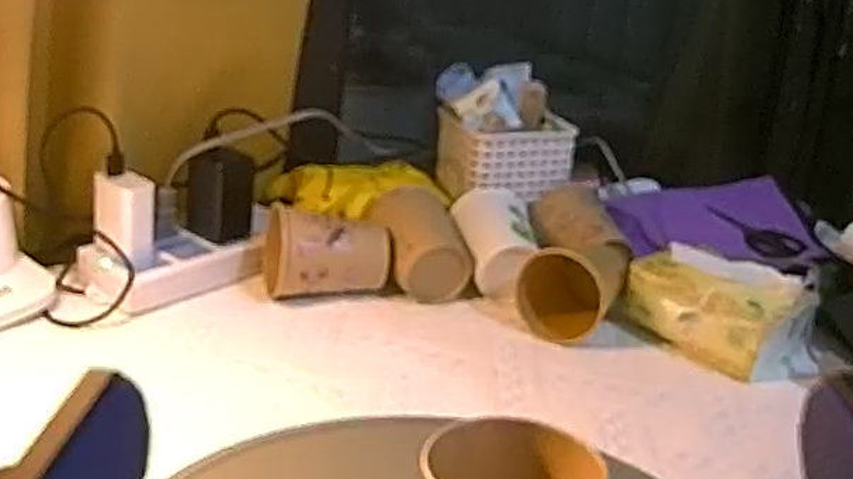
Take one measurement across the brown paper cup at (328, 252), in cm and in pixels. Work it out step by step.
Actual size: about 9.6 cm
Opposite edges: (263, 252), (389, 252)
Size in pixels = 389 - 263 = 126 px
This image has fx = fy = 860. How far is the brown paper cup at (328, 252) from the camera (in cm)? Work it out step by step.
Depth = focal length * actual size / size in pixels = 860 * 9.6 / 126 = 65.5 cm
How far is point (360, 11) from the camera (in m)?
0.811
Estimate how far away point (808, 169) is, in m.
1.320
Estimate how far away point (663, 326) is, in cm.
62.5
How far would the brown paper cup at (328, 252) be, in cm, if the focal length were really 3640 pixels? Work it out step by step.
Depth = focal length * actual size / size in pixels = 3640 * 9.6 / 126 = 277.3 cm
